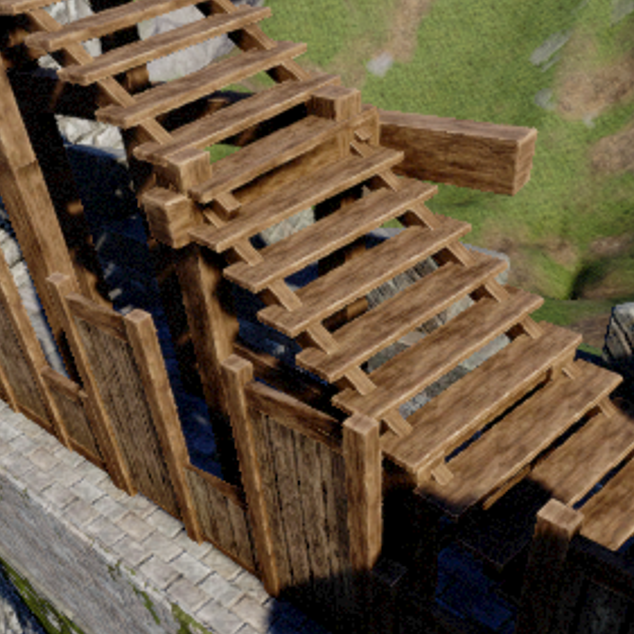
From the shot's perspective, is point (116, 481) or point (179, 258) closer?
point (179, 258)

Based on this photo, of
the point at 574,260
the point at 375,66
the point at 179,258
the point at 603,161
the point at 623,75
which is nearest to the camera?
the point at 179,258

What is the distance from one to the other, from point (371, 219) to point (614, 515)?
8.48 ft

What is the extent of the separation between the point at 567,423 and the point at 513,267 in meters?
41.0

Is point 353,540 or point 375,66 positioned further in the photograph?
point 375,66

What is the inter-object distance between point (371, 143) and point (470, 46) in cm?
5582

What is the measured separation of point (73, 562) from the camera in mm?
6826

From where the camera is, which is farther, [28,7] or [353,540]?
[28,7]

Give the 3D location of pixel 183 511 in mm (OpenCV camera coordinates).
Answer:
(-1111, 1625, 5744)

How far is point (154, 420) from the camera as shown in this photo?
5.28m

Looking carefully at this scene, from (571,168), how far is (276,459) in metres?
50.0

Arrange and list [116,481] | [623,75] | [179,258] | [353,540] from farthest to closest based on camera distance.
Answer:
[623,75] → [116,481] → [179,258] → [353,540]

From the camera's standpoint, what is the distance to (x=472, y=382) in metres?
4.93

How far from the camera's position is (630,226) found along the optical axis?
46520 millimetres

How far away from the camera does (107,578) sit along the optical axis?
623 cm

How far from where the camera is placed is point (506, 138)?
18.3ft

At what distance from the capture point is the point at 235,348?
5.68 meters

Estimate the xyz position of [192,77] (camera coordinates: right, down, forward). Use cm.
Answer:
(-93, -166, 573)

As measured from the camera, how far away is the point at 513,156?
559 cm

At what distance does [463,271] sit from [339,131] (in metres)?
1.38

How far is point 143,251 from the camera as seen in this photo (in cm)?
1105

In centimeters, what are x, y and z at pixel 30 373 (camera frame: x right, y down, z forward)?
(-279, 58, 689)

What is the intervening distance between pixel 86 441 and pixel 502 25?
58.4m
